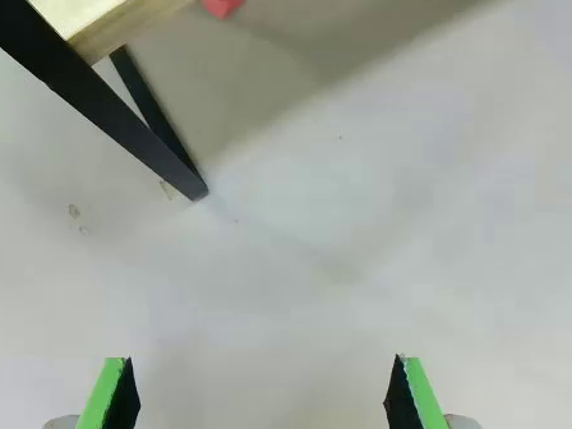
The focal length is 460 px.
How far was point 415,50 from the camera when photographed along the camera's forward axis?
10.21 inches

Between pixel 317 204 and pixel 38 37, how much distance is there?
0.590 ft

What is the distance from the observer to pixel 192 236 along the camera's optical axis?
247mm

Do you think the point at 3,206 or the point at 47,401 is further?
the point at 3,206

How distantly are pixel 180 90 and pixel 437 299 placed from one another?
0.187 metres

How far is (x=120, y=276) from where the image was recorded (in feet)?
0.805

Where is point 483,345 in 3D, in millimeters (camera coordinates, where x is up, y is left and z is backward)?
(-69, -107, -229)

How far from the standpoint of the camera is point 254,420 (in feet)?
0.750

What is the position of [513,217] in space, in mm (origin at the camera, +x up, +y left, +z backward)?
(-1, -128, -240)

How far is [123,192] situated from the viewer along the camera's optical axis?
253mm

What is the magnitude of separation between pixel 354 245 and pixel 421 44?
129 millimetres

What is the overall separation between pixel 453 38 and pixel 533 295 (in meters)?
0.158

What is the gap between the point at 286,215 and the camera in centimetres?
24.6

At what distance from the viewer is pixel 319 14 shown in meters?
0.267

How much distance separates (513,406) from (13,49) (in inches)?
10.68

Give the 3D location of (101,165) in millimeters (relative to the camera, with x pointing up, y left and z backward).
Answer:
(30, 108, -257)

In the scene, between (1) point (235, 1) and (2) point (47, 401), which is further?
(1) point (235, 1)

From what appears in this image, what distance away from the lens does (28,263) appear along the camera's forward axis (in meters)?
0.249

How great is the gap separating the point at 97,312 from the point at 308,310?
118 mm

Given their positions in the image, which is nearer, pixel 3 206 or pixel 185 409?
pixel 185 409

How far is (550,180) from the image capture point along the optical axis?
0.242m
